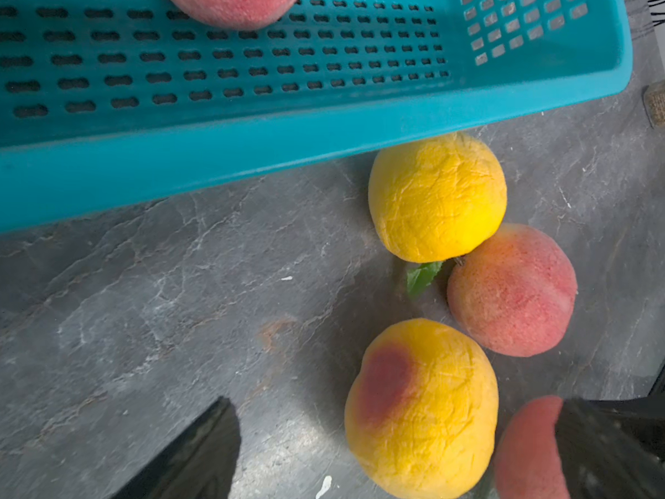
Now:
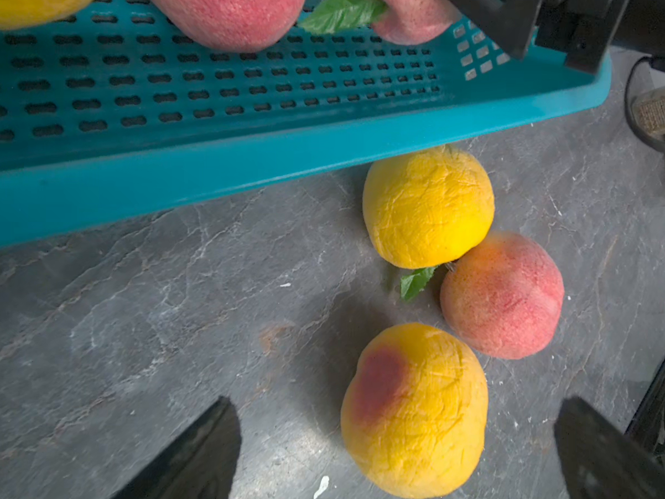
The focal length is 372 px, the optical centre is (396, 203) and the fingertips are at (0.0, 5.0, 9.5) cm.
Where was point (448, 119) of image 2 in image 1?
[458, 105]
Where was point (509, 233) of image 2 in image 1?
[520, 226]
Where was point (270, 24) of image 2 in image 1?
out of view
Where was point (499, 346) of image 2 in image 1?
[510, 344]
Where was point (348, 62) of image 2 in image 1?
[354, 44]
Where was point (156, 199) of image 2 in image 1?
[149, 187]
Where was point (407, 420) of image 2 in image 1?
[415, 423]
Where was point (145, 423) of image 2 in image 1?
[139, 424]
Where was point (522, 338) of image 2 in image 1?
[533, 336]
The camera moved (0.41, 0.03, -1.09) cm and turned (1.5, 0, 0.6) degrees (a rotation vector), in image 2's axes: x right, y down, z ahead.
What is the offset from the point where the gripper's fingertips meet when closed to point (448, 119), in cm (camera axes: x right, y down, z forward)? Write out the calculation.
Match in image 1: (458, 105)
Lens distortion: small
Corrected for the turn = (458, 105) rotated by (-1.5, 0, -0.6) degrees = (457, 115)
Parallax in x = 457 - 448 = 9 px, too small to triangulate
Depth by eye ~ 14.6 cm
Right of the camera ~ 2.1 cm
Down from the camera ~ -3.1 cm
From the fingertips = (right, down, depth) - fingertips = (2.1, -3.1, 14.6) - (0.0, 5.0, 9.5) = (2.1, -8.1, 5.1) cm
If I closed now, would that point be between the fingertips? no
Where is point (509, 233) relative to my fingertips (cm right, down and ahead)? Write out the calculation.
Match in image 1: (520, 226)
Lens distortion: small
Corrected for the turn = (520, 226) rotated by (-1.5, 0, -0.6) degrees = (521, 234)
Parallax in x = 521 - 509 = 12 px
Pixels from centre = 521 - 396 = 125 px
Depth = (focal length * move right - pixels from centre * move ahead) / parallax = (372 * 0.41 - 125 * (-1.09)) / 12 = (152.52 - (-136.25)) / 12 = 288.77 / 12 = 24.1 cm
Right of the camera = (x - centre x) * depth / focal length = (509 - 396) * 24.1 / 372 = 7.3 cm
Down from the camera = (y - centre y) * depth / focal length = (233 - 203) * 24.1 / 372 = 1.9 cm
From the fingertips = (right, down, depth) - fingertips = (7.3, 1.9, 24.1) - (0.0, 5.0, 9.5) = (7.3, -3.1, 14.6) cm
If I closed now, would that point be between the fingertips? no
